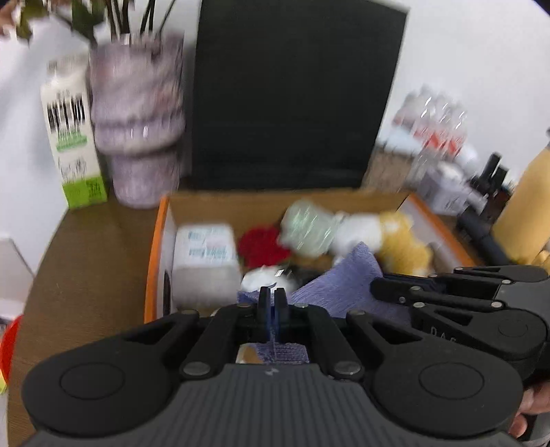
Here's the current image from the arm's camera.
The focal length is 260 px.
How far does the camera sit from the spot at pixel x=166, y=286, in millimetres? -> 204 mm
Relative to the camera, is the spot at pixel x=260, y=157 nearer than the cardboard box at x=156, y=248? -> no
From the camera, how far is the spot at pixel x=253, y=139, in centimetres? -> 31.3 cm
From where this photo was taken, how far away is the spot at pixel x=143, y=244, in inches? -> 11.5 in
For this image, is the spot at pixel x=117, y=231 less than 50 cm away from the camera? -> yes
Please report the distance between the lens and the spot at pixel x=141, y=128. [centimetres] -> 25.9 cm
